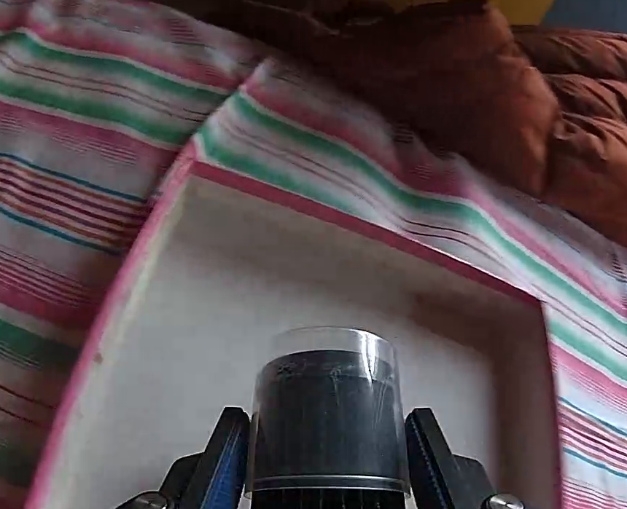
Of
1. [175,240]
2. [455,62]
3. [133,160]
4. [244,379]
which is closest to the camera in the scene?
[244,379]

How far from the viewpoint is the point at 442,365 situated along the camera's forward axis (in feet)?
0.666

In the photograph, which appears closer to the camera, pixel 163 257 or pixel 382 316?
pixel 163 257

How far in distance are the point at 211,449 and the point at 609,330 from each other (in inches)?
12.45

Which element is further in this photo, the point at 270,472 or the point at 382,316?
the point at 382,316

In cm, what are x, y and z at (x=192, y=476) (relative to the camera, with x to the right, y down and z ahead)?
(-2.6, 4.6, 8.4)

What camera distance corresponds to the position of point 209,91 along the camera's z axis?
0.867 feet

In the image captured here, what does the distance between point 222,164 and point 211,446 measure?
16.4 cm

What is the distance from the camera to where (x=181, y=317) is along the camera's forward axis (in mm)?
173

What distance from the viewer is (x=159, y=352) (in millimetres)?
161

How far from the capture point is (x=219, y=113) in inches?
9.47

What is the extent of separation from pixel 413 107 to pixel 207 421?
0.251m

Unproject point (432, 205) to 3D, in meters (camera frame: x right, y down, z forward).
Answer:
(0.075, -0.032, 0.278)

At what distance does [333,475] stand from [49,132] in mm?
222

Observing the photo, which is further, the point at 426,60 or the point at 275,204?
the point at 426,60

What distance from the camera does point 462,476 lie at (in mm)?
82

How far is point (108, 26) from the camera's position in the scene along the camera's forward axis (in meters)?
0.281

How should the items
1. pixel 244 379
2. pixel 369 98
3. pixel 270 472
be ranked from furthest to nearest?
pixel 369 98 → pixel 244 379 → pixel 270 472

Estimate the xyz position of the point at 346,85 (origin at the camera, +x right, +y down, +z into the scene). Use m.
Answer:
(0.024, -0.125, 0.315)

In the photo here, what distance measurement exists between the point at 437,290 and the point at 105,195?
0.547 feet

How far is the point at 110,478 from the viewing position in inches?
5.01

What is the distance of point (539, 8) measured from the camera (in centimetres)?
67.3

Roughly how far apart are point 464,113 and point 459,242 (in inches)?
4.03
